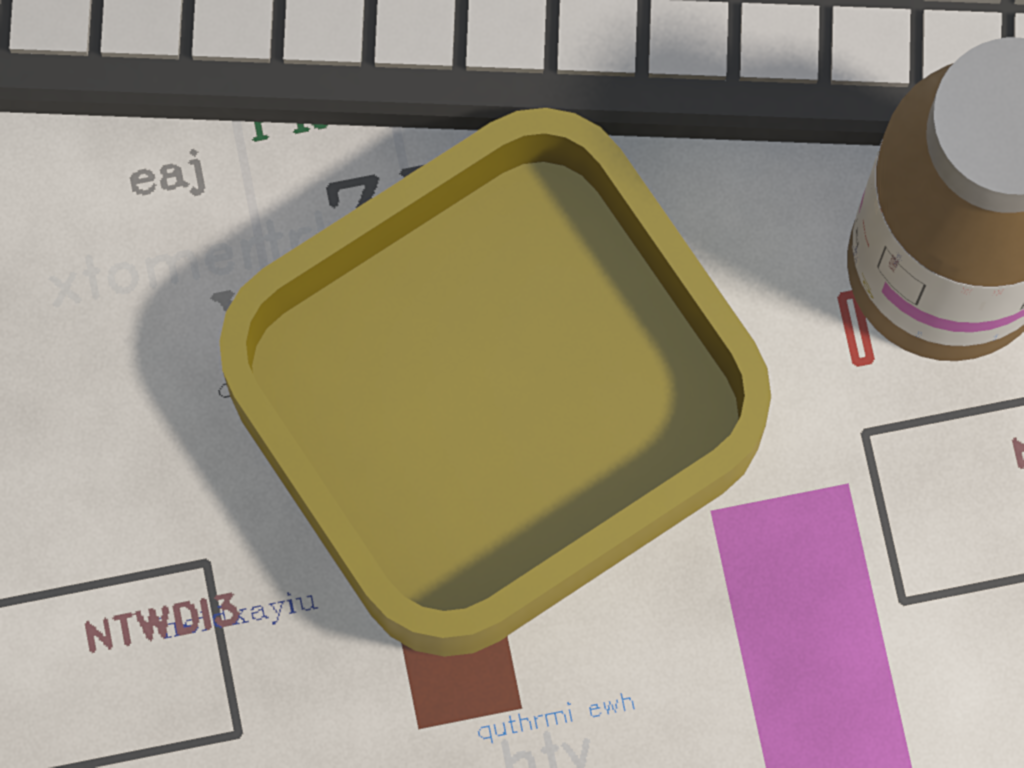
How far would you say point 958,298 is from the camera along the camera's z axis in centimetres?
78.6

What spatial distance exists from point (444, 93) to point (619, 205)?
1.72 inches

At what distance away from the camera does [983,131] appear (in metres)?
0.74

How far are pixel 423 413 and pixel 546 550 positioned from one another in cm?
3.8

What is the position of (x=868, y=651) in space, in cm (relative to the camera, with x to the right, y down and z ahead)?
(7.3, 5.5, 82.5)

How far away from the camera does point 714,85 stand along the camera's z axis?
2.745ft

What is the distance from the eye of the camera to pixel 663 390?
83.4cm

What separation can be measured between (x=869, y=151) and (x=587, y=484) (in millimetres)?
94

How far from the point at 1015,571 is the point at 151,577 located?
0.585 ft

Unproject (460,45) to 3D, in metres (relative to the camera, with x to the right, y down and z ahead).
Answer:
(-0.011, -0.071, 0.838)

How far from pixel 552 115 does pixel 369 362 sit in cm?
6.4

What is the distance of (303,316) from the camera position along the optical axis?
83.7 cm

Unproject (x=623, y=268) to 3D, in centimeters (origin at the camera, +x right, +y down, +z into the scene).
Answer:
(2.3, -2.4, 83.9)

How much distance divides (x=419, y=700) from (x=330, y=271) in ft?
0.30

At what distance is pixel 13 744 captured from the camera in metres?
0.82

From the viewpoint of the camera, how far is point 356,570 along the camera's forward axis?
80.3 cm

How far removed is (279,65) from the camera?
32.95 inches

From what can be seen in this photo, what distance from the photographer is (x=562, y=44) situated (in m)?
0.83
